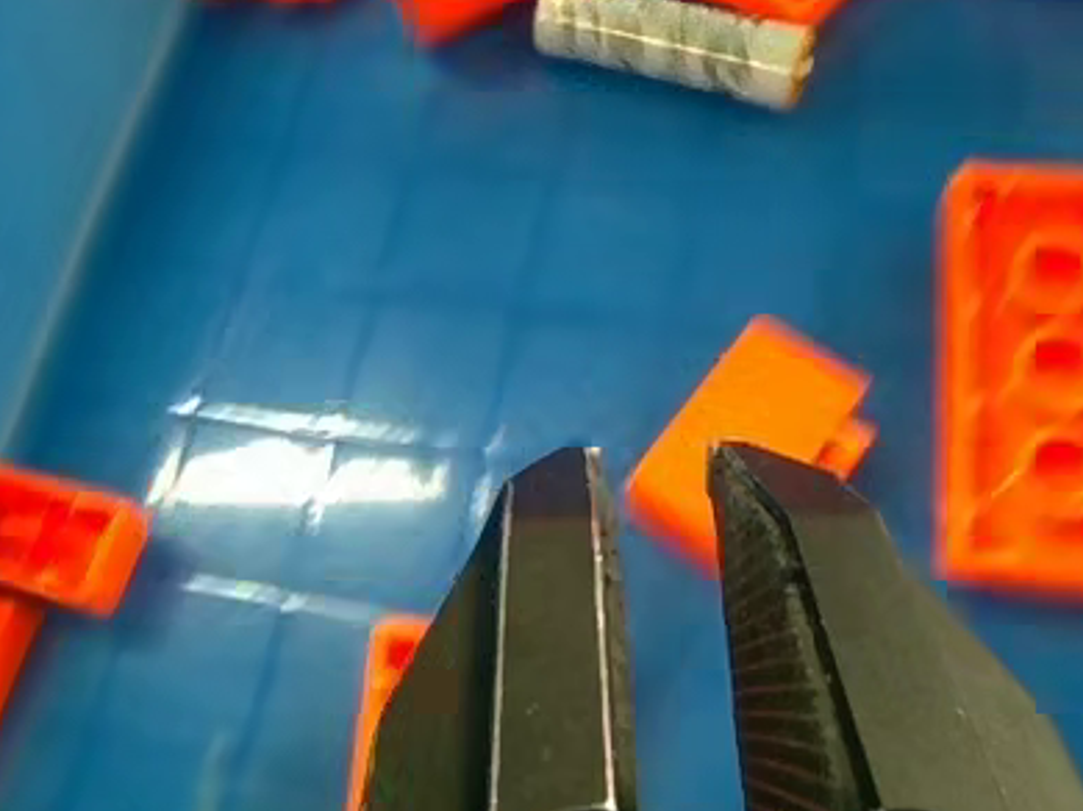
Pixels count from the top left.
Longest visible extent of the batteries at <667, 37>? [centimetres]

5.2

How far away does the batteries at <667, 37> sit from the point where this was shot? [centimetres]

19.9

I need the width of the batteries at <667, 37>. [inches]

0.5

